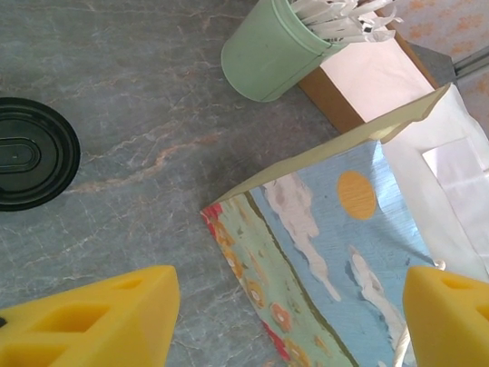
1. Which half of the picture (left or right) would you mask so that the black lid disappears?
left
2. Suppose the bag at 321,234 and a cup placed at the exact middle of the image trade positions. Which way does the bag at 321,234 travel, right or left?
left
